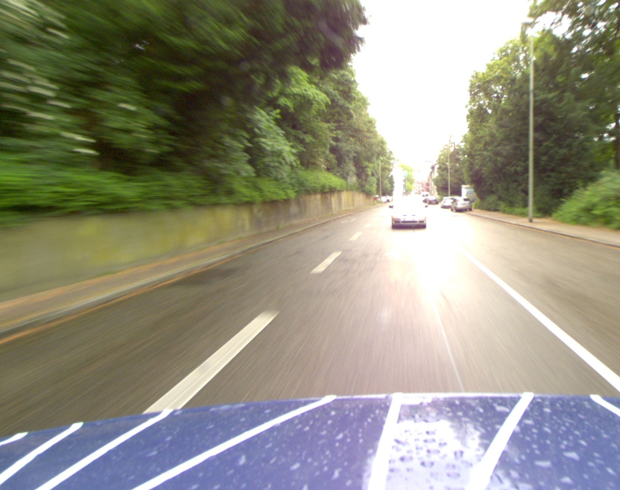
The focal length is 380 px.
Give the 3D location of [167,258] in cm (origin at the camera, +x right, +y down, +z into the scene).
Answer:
(-351, 29, 1132)

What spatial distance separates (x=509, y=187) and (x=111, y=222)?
24758mm

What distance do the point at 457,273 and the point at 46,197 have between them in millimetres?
7427

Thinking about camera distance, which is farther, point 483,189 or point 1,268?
point 483,189

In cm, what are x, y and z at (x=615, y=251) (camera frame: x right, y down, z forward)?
(854, 26, 925)

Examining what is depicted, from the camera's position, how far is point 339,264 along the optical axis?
32.3 feet

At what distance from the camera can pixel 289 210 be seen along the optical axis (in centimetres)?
2206

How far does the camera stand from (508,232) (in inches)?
623

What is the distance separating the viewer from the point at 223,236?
14382 millimetres

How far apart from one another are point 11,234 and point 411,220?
1432 centimetres

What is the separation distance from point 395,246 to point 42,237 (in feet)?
27.7

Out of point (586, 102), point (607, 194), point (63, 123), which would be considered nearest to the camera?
point (63, 123)

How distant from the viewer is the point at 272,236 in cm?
1733

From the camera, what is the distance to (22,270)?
7620 mm

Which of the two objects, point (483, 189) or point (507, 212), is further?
point (483, 189)

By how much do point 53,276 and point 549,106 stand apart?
66.2ft

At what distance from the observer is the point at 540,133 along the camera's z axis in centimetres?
1830

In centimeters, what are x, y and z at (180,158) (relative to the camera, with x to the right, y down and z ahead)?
(-360, -261, 1229)

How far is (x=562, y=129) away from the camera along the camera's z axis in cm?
1682

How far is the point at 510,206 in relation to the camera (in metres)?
26.2

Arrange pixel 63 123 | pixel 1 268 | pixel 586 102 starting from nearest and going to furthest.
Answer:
pixel 1 268 → pixel 63 123 → pixel 586 102

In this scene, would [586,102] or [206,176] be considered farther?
[586,102]

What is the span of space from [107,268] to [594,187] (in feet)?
58.3
